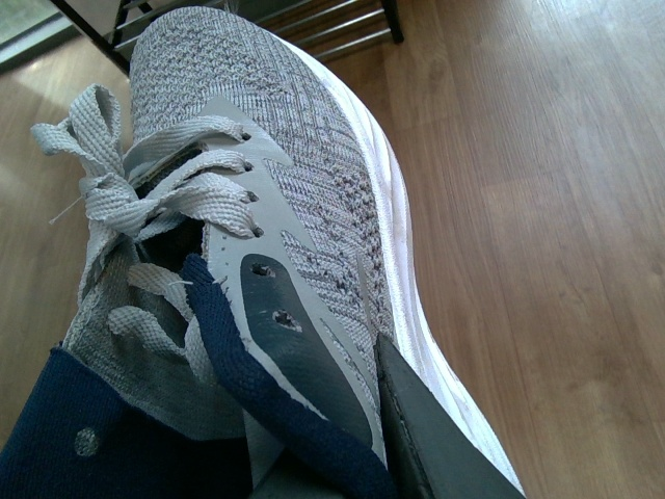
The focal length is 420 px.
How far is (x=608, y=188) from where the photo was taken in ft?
1.808

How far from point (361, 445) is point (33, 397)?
76mm

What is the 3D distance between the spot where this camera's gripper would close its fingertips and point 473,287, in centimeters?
50.5

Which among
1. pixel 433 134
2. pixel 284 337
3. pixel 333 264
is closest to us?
pixel 284 337

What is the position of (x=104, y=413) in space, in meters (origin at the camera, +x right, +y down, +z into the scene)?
(-0.053, 0.037, 0.095)

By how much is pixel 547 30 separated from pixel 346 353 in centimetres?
79.0

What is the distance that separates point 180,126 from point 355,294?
0.068 m

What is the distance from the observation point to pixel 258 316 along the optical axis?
6.8cm

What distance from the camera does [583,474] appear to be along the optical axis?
456 mm

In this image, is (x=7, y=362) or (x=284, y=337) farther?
(x=7, y=362)

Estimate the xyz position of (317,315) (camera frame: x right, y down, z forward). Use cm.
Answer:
(-0.3, 1.1, 7.8)

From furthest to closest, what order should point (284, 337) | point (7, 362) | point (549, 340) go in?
1. point (7, 362)
2. point (549, 340)
3. point (284, 337)

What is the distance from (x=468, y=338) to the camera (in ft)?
1.800

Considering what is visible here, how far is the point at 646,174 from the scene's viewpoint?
540mm

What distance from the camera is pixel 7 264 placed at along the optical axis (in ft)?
3.298

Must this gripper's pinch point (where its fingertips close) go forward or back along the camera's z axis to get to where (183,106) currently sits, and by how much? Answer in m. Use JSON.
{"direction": "forward", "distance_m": 0.030}

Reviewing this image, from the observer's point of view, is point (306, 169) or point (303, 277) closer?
point (303, 277)

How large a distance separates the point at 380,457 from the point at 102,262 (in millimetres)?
77

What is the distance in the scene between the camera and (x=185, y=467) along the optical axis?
10.8cm

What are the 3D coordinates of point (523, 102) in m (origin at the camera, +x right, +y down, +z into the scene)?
(0.296, -0.237, 0.640)

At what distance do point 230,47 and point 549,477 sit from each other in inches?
21.23

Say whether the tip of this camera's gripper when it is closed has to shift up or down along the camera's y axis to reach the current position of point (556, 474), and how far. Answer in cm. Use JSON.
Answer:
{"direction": "down", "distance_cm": 22.8}

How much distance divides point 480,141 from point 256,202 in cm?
62.1

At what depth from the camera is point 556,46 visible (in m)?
0.656

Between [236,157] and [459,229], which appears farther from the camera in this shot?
[459,229]

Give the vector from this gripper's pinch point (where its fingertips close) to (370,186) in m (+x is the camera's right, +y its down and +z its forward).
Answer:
(0.004, -0.044, 0.031)

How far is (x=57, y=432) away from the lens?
8.9cm
